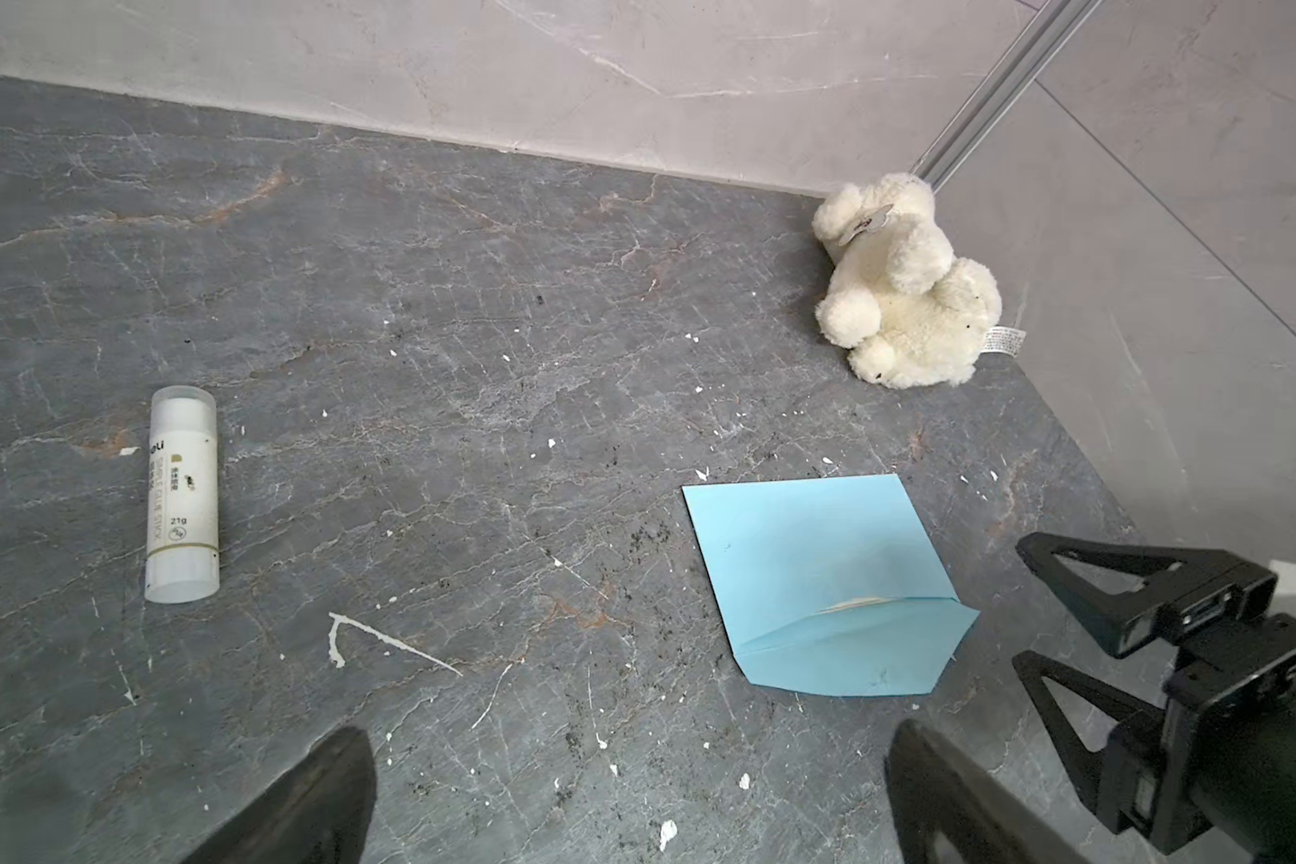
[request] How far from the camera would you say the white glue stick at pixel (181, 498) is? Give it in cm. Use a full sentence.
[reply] The white glue stick at pixel (181, 498) appears at a camera distance of 24.0 cm.
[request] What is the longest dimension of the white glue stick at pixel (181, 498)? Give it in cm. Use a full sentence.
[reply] In the real world, the longest dimension of the white glue stick at pixel (181, 498) is about 9.9 cm.
